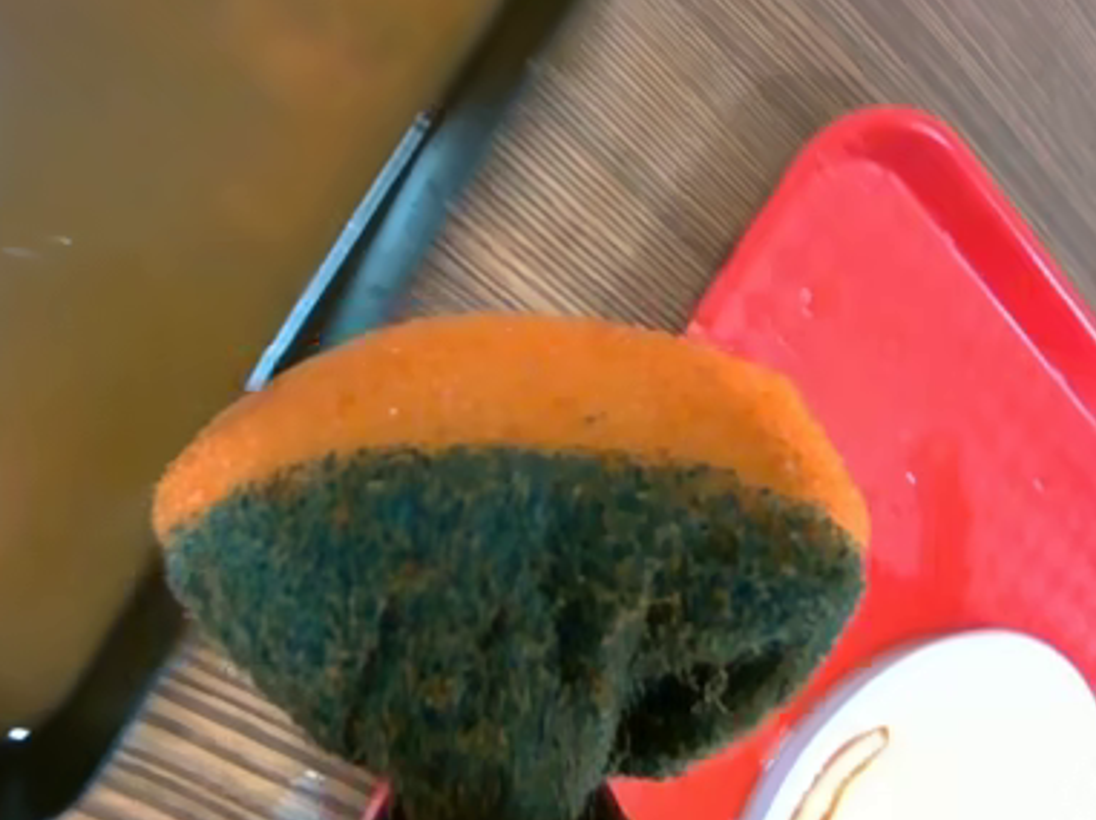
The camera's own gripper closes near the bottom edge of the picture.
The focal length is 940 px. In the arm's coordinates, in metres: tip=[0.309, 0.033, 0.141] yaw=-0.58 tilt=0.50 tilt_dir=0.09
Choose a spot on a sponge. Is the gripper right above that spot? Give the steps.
Sponge: at (513, 533)
Spot straight below the gripper: (259, 499)
Error right in the image ≈ -0.007 m, after correcting for the viewing angle (in raw pixels, the point is right of the landing spot)
Error up in the image ≈ 0.031 m, after correcting for the viewing angle (in raw pixels, the point is below the landing spot)
Image right, in the arm's axes = (cos(yaw), sin(yaw)) = (cos(-0.58), sin(-0.58)) = (0.836, -0.548)
Image up, in the arm's axes = (-sin(yaw), cos(yaw)) = (0.548, 0.836)
Move = error right × image right + error up × image up = -0.007 × (0.836, -0.548) + 0.031 × (0.548, 0.836) = (0.011, 0.030) m
Target = tip + move = (0.309, 0.033) + (0.011, 0.030) = (0.320, 0.063) m
Length of the move = √(0.011² + 0.030²) = 0.032 m
Lined up (within 0.02 m)? 0.032 ≥ 0.02, so no
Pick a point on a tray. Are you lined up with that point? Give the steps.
Tray: at (1062, 533)
Spot straight below the gripper: (259, 499)
Error right in the image ≈ 0.304 m
Error up in the image ≈ -0.037 m
Image right, in the arm's axes = (cos(yaw), sin(yaw)) = (cos(-0.58), sin(-0.58)) = (0.836, -0.548)
Image up, in the arm's axes = (-sin(yaw), cos(yaw)) = (0.548, 0.836)
Move = error right × image right + error up × image up = 0.304 × (0.836, -0.548) + (-0.037) × (0.548, 0.836) = (0.234, -0.198) m
Target = tip + move = (0.309, 0.033) + (0.234, -0.198) = (0.543, -0.165) m
Length of the move = √(0.234² + (-0.198)²) = 0.307 m
Lined up (within 0.02 m)? 0.307 ≥ 0.02, so no
